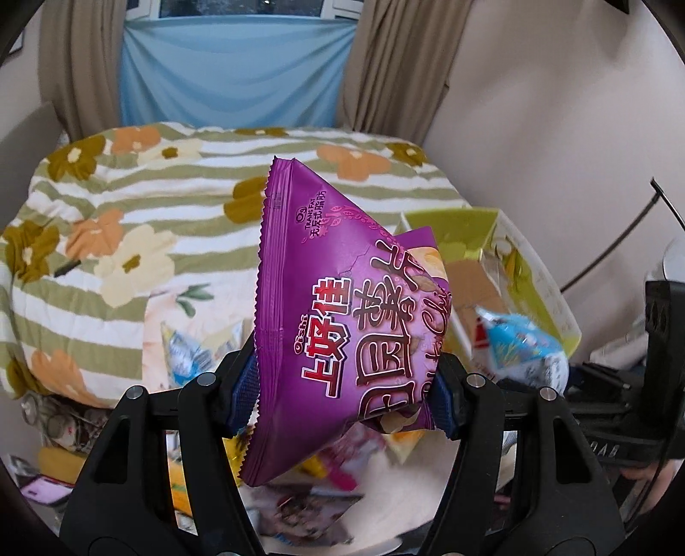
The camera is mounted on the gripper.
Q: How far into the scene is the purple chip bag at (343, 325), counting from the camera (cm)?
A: Estimated at 8.9 cm.
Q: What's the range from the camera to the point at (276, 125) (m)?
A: The point at (276, 125) sits about 1.316 m away.
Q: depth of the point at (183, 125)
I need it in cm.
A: 99.1 cm or so.
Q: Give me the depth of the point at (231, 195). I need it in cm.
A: About 80.6 cm.
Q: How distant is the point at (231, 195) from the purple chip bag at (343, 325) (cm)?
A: About 84.3 cm apart.
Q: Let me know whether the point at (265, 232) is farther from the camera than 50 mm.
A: yes
